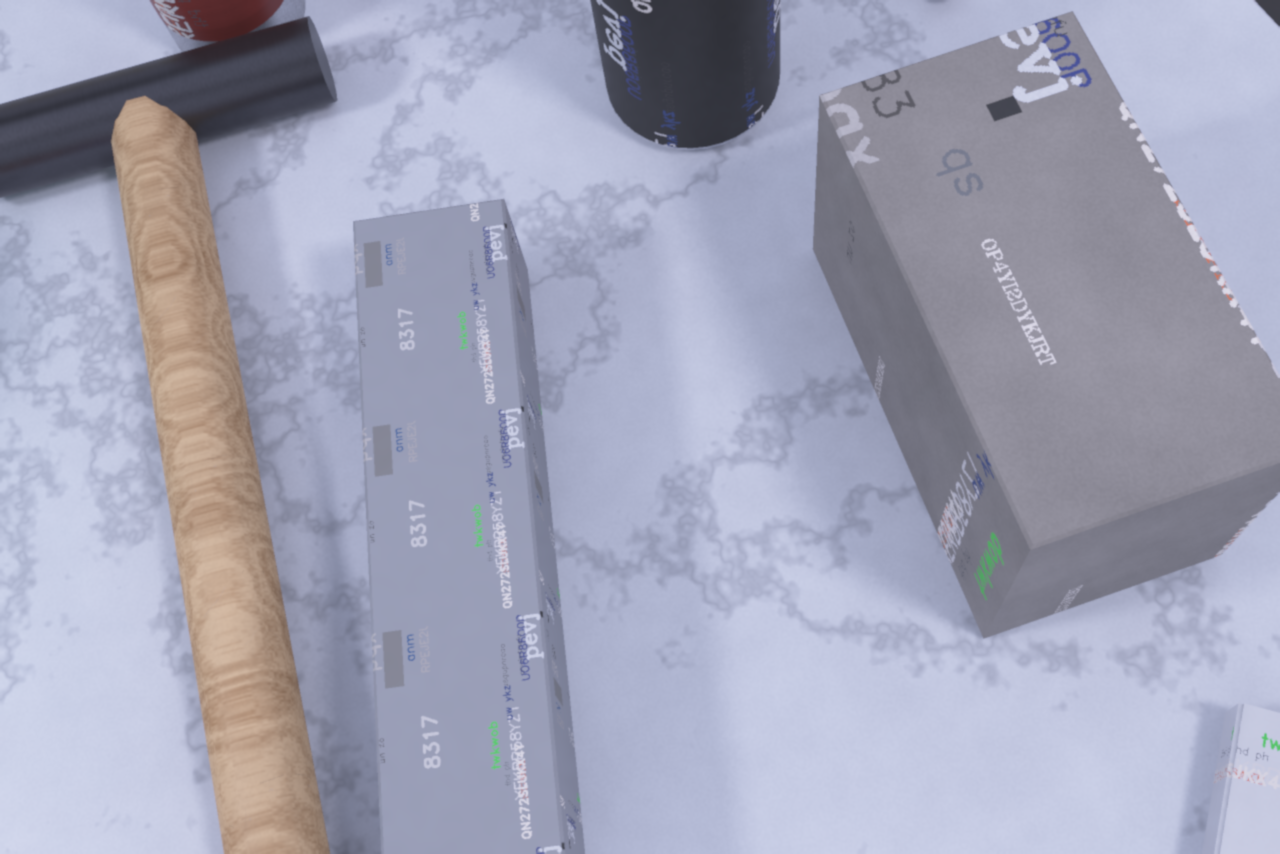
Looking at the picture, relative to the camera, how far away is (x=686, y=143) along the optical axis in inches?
16.90

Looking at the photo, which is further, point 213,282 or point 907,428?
point 213,282

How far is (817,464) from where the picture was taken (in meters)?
0.395

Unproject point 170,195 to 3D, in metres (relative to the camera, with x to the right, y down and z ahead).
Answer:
(-0.135, -0.067, 0.418)

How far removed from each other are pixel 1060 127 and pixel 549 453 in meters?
0.159

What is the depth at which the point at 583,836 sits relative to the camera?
0.362 meters

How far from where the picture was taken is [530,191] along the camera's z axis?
1.433 ft

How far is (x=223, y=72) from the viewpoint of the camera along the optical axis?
0.432m

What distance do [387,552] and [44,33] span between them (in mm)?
242

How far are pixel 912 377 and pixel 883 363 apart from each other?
0.026m

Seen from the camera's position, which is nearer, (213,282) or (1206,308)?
(1206,308)

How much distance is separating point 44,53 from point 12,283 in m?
0.085

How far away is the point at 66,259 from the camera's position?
0.442m

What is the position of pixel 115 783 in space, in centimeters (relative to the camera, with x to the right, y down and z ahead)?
(-13.7, 9.3, 37.9)

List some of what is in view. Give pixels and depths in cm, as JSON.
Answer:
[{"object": "box", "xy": [1041, 324], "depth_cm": 32.1}]

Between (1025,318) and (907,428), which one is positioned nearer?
(1025,318)

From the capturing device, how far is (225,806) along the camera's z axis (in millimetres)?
351

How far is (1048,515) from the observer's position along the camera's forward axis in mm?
305
